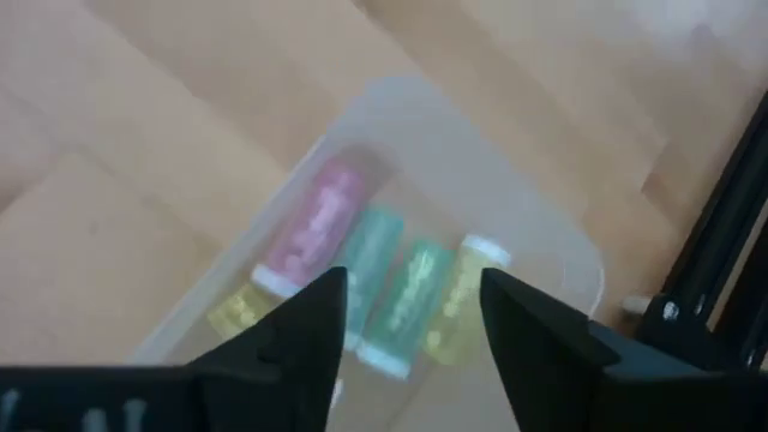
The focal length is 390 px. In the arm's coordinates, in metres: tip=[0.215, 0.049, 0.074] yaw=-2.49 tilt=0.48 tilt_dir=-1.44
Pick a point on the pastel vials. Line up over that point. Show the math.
Pastel vials: pixel (375, 279)
Going straight down, the gripper lands at: (361, 263)
Gap right in the image ≈ 0.007 m
Gap up in the image ≈ -0.008 m
Image right, in the arm's axes = (cos(yaw), sin(yaw)) = (cos(-2.49), sin(-2.49)) = (-0.795, -0.606)
Image up, in the arm's axes = (-sin(yaw), cos(yaw)) = (0.606, -0.795)
Move = gap right × image right + gap up × image up = 0.007 × (-0.795, -0.606) + (-0.008) × (0.606, -0.795) = (-0.010, 0.002) m
Goal = tip + move = (0.215, 0.049) + (-0.010, 0.002) = (0.205, 0.051) m
Length of the move = √((-0.010)² + 0.002²) = 0.010 m
Lined up before moving (within 0.02 m)? 0.010 < 0.02, so yes
